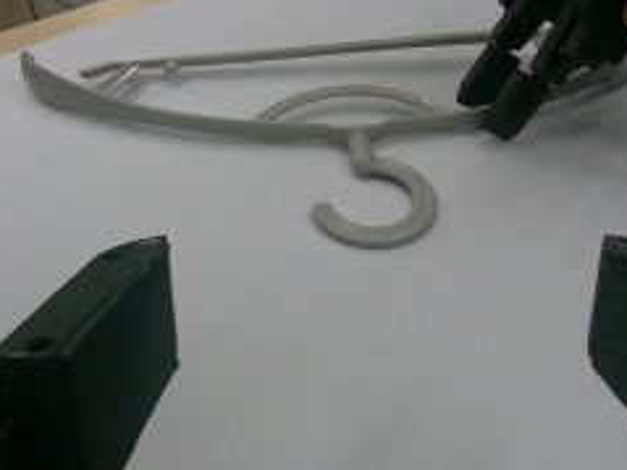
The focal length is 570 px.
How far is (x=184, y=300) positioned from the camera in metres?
0.247

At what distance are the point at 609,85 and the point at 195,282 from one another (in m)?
0.318

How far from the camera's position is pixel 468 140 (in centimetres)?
33.6

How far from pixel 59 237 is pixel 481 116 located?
0.240 metres

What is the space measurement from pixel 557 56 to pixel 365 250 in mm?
146

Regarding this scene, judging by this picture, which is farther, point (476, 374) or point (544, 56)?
point (544, 56)

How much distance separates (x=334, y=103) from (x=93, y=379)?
1.039 ft

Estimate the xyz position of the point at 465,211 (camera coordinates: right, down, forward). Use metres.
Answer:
(0.078, -0.012, 0.287)

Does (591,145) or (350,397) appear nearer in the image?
(350,397)

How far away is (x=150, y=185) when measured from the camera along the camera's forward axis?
0.308m

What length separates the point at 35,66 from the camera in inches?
14.11

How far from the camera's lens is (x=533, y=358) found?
221mm

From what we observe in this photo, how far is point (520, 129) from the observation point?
1.062 feet

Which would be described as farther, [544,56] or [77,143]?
[77,143]

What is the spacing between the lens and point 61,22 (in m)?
0.515

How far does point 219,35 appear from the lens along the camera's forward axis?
1.480 feet

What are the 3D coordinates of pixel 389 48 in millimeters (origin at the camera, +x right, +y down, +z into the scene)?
(54, -131, 396)

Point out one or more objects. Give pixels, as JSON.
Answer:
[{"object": "hanger", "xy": [174, 119]}]
